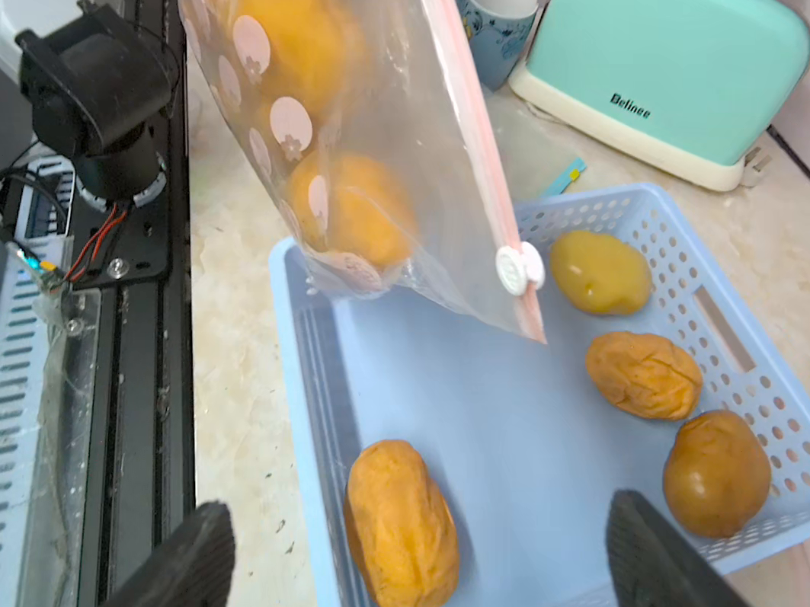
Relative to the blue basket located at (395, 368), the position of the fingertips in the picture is lower.
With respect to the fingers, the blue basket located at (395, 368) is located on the left.
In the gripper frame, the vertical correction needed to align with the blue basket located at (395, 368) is 18 cm down.
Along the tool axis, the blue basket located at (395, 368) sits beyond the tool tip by 26 cm.
